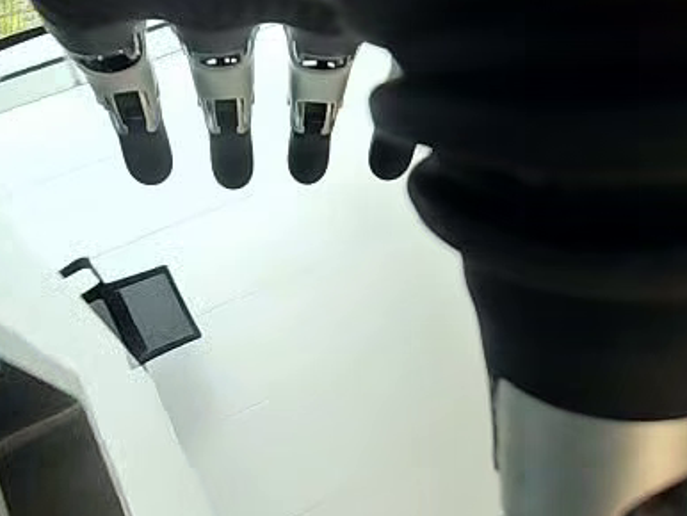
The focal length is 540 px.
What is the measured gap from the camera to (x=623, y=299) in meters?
0.06

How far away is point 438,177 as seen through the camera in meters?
0.07

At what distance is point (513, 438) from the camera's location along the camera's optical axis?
8.1cm

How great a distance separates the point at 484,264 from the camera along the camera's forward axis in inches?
2.53

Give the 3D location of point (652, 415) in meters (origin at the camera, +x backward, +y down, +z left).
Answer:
(-0.067, 0.018, -0.036)

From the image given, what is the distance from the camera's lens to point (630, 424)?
68 mm

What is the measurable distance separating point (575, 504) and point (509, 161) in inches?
2.00

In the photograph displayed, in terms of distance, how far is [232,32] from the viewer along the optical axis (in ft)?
0.39

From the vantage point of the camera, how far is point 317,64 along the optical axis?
0.486 ft

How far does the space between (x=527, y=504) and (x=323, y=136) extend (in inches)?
5.34

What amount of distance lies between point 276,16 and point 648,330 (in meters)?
0.07

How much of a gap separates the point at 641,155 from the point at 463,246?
22 millimetres

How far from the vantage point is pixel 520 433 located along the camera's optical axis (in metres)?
0.08

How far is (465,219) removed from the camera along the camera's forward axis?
0.214 feet

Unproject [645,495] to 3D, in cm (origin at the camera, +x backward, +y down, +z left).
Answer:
(-7.5, 3.1, -3.9)

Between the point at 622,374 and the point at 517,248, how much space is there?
1.8cm

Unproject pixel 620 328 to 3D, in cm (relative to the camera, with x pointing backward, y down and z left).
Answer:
(-5.9, 0.7, -2.9)
